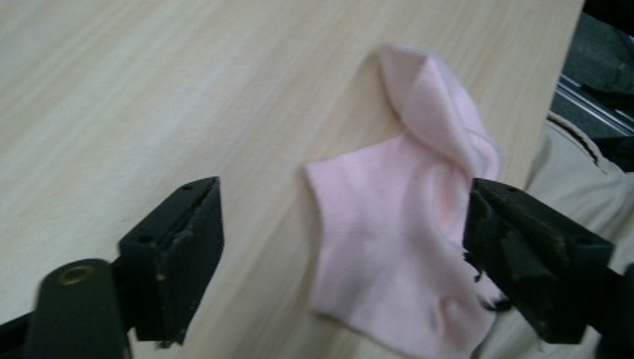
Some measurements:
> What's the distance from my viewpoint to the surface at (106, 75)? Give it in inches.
The depth is 5.8 in.
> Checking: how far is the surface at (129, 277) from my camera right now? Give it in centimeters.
6.3 cm from the camera.
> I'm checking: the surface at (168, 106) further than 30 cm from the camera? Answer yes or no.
No
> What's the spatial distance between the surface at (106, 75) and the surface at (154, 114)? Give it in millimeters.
Straight line: 29 mm.
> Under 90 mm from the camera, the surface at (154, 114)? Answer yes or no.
No
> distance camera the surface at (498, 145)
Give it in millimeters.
Around 176 mm.
